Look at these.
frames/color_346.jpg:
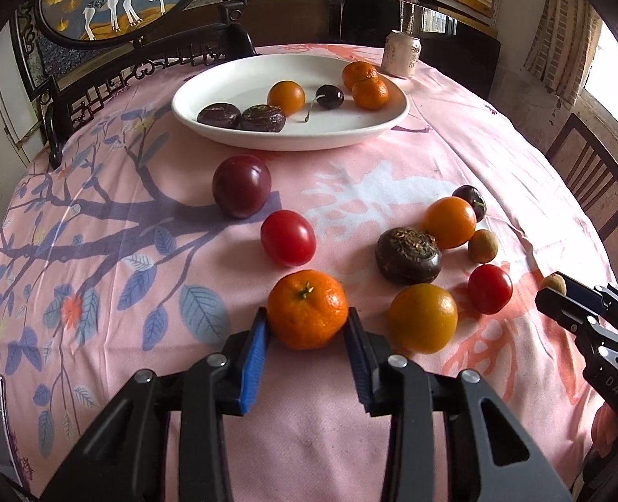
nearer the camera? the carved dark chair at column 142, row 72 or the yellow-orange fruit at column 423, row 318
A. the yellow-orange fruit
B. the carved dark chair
A
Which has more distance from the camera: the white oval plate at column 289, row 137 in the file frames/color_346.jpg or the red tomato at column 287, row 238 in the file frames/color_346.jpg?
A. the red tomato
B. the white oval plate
B
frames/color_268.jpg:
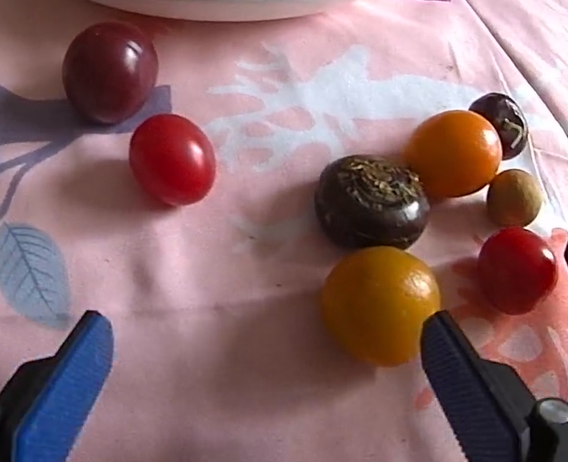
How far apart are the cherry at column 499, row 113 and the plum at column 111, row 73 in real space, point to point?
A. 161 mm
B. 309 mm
A
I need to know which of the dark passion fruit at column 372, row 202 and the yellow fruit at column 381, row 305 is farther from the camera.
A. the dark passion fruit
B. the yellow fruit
A
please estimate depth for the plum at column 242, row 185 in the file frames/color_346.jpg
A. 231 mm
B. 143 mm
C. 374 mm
B
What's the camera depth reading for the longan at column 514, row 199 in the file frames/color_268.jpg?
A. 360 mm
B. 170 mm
B
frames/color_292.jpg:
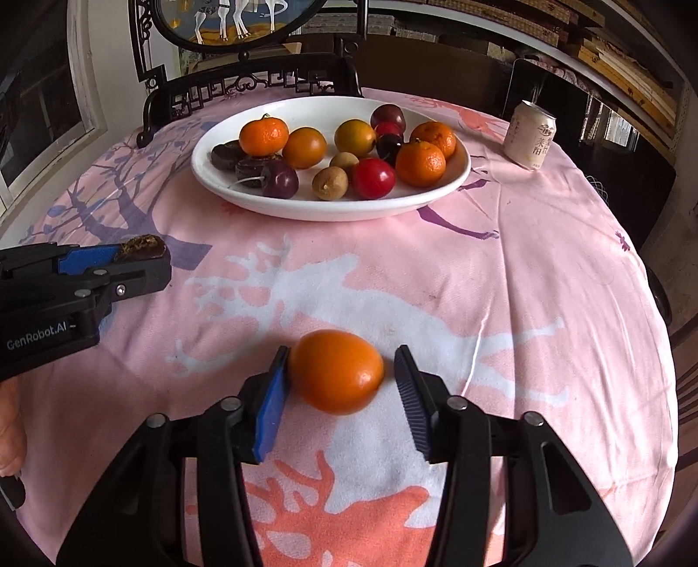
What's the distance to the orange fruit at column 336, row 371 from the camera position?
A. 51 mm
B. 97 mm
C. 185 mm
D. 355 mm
B
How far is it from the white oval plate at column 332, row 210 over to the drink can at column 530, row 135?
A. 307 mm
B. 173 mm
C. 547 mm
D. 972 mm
A
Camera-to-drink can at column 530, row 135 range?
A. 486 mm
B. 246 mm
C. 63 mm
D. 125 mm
B
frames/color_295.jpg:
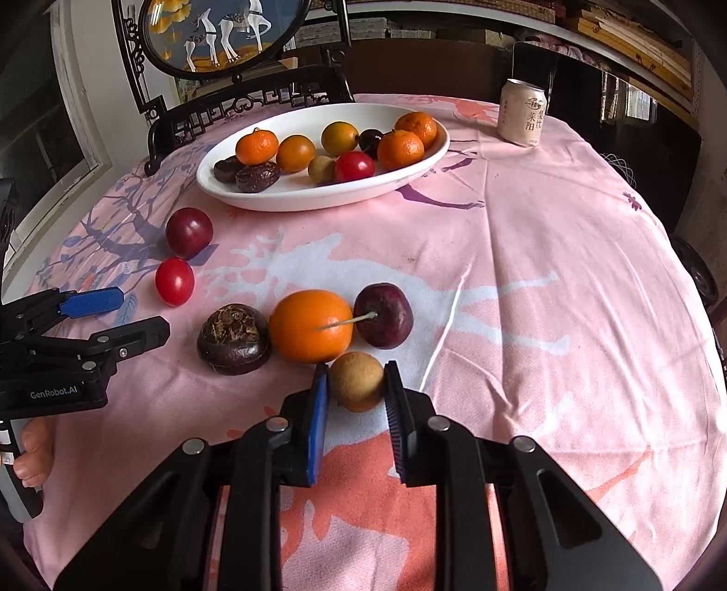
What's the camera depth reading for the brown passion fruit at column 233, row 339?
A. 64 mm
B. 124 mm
B
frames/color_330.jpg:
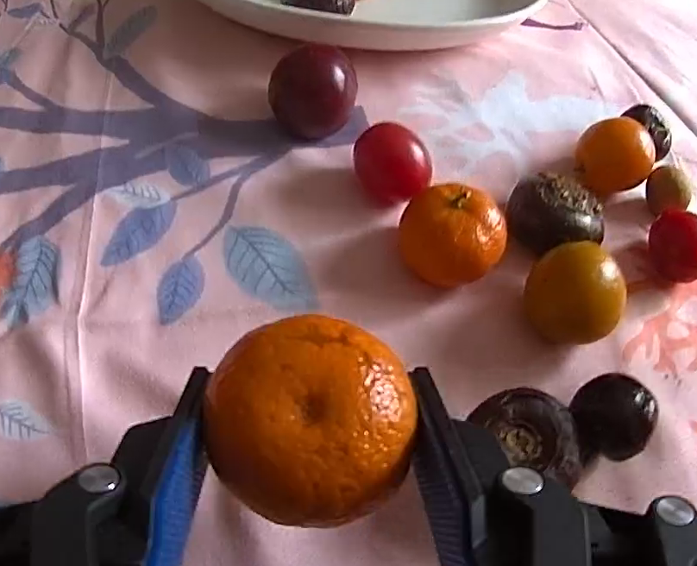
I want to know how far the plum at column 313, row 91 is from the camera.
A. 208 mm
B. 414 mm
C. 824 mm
A
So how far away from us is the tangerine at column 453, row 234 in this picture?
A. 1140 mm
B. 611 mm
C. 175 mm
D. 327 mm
C
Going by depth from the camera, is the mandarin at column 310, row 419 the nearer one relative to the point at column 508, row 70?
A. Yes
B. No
A
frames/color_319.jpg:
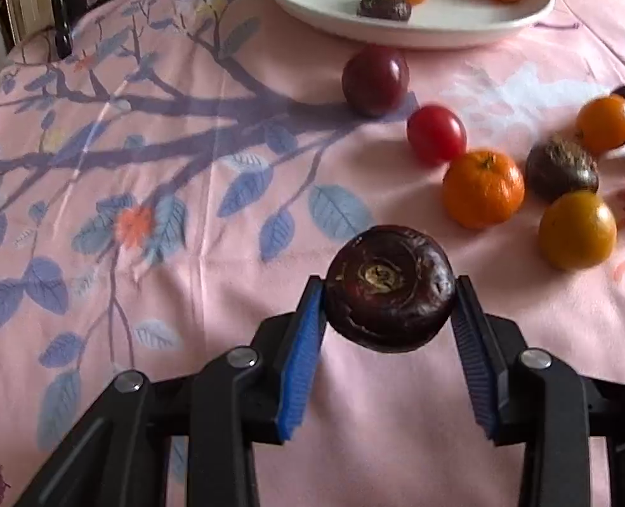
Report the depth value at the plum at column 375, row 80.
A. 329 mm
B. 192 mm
B
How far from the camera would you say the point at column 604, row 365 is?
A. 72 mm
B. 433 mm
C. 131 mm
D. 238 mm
C
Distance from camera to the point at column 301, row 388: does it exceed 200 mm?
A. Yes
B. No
B
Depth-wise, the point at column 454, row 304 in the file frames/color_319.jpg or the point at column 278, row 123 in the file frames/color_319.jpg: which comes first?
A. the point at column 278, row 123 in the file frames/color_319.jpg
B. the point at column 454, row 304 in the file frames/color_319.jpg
B
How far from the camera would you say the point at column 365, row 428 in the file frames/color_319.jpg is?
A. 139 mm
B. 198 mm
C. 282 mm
A
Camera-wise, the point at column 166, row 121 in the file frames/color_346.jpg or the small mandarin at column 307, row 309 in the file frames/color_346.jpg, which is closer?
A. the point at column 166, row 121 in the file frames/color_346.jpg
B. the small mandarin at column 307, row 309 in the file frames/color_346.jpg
B
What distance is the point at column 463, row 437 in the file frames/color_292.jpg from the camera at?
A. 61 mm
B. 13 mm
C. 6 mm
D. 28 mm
A
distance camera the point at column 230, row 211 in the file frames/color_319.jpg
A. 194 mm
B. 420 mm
A
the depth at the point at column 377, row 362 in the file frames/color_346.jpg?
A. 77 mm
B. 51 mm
A
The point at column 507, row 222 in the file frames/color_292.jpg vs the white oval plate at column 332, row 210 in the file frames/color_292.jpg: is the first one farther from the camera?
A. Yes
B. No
A
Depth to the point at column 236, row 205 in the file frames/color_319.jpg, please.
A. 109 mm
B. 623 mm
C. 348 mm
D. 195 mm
D
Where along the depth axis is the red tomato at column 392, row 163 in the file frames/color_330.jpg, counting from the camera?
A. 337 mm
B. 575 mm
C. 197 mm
C
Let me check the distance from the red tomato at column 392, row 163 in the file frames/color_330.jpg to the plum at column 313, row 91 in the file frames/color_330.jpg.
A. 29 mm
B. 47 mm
B
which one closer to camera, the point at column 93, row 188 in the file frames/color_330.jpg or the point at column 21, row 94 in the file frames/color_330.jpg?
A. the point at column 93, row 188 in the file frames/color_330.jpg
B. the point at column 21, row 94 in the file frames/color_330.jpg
A
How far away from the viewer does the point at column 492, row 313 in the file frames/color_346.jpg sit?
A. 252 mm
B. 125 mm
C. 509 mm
B
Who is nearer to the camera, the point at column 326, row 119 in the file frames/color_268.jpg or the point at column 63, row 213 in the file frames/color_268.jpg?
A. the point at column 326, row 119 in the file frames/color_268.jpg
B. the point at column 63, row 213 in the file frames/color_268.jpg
B
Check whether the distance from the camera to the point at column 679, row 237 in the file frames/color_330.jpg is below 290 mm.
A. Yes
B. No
A
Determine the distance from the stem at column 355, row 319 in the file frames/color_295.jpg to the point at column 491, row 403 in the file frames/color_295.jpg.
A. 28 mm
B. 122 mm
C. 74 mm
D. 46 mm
C
